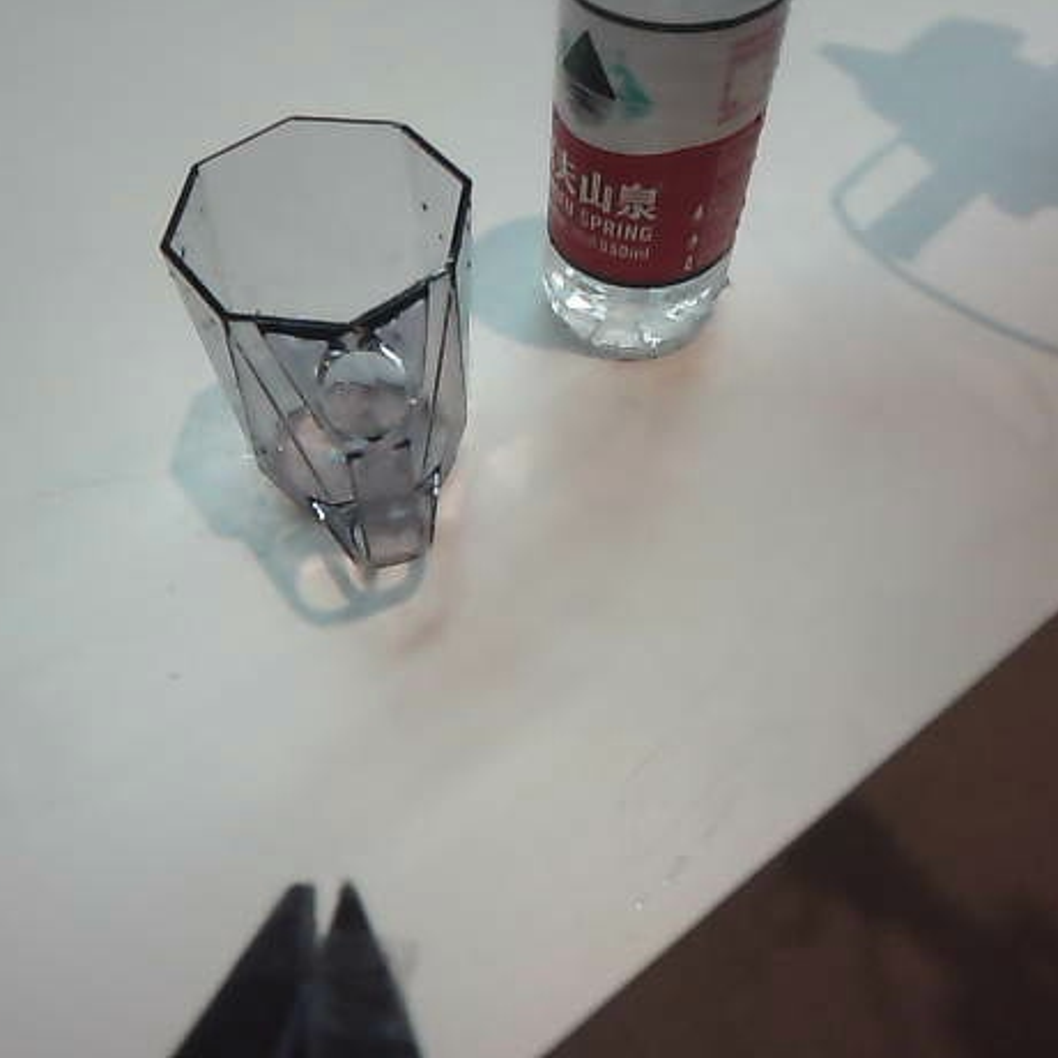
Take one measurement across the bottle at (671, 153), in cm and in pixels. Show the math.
Physical size ≈ 5.8 cm
Edges: (552, 148), (752, 158)
Apparent size = √((752 - 552)² + (158 - 148)²) = 200 px
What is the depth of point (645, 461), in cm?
34.1
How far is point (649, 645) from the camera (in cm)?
30.6
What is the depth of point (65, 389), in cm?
37.5
